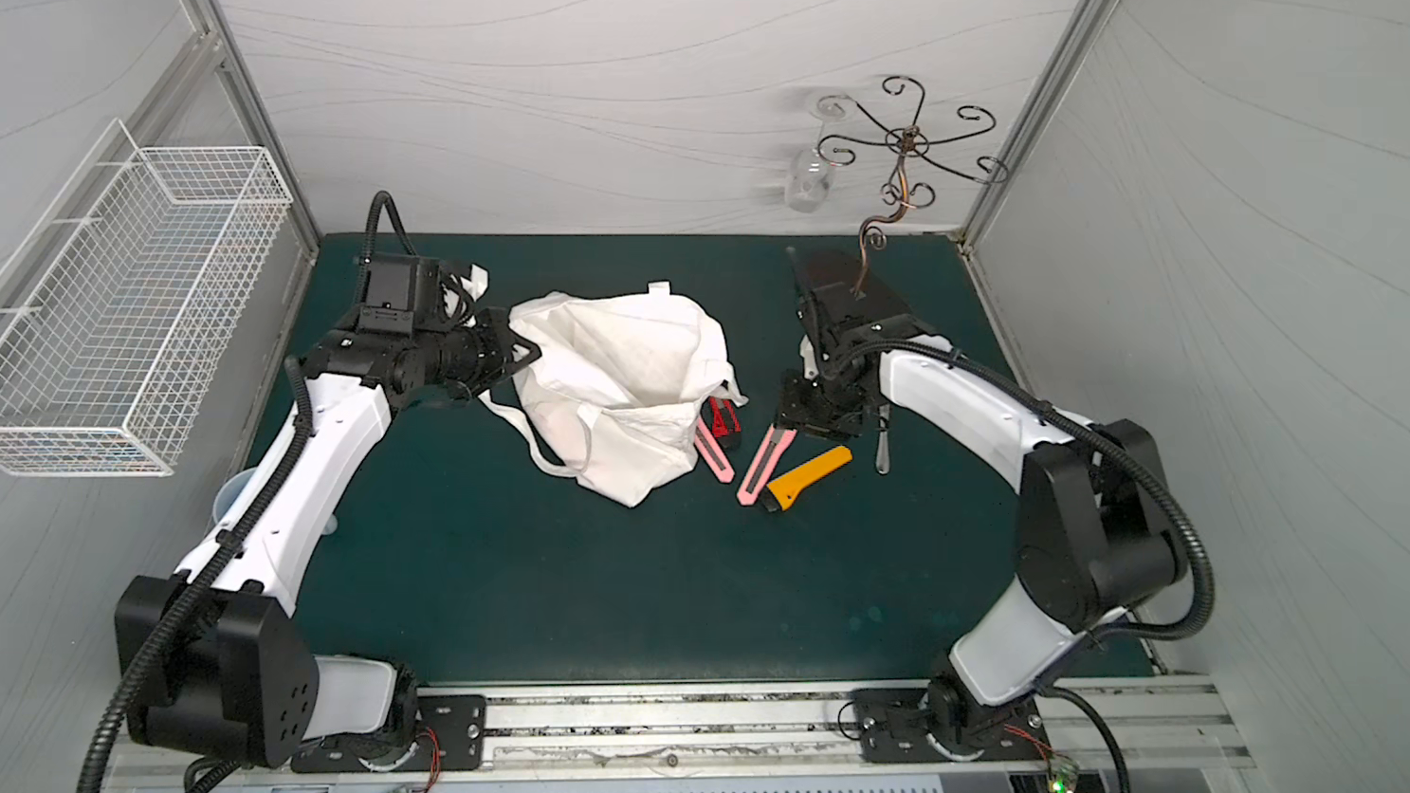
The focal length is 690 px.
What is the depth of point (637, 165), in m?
1.153
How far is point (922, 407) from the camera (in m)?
0.618
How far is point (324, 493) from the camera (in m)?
0.492
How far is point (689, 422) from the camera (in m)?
0.783
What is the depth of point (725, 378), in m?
0.833
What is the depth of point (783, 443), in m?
0.972
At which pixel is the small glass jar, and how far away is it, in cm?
(814, 172), 100.6 cm
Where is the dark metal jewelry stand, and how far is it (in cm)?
(903, 137), 90.8 cm
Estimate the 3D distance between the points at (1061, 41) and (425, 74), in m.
0.918
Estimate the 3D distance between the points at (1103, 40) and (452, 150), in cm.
95.7
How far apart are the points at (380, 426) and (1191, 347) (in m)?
0.896
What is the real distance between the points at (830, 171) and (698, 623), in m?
0.645
